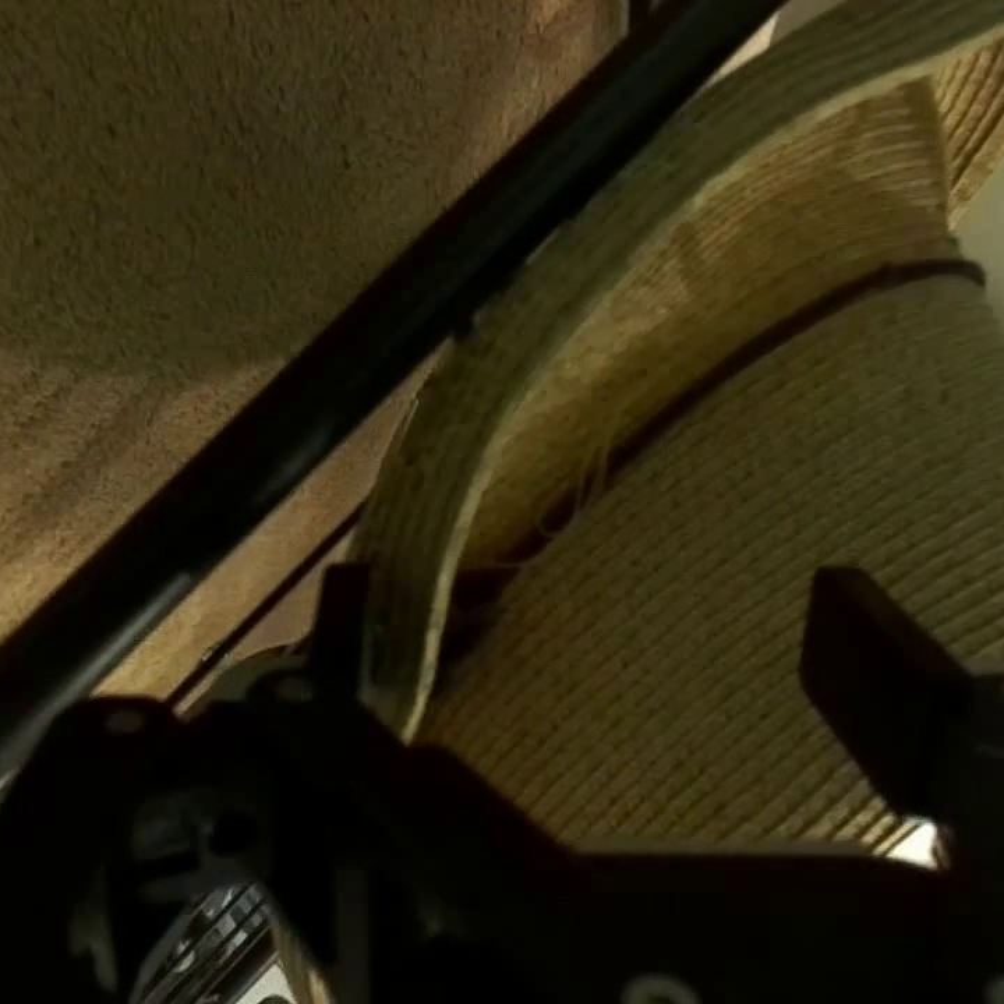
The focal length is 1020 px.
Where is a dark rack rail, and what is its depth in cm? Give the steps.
Position in the image: (194, 511)
Endpoints: (180, 471), (244, 537)
Apparent size = √((244 - 180)² + (537 - 471)²) = 92 px
Actual size ≈ 1.3 cm
Distance = focal length · actual size / apparent size = 1020 · 1.3 / 92 = 14.4 cm
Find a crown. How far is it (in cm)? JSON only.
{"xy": [782, 557], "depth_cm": 19.9}
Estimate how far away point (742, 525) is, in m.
0.202
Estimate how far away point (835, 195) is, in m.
0.214
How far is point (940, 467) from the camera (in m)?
0.202
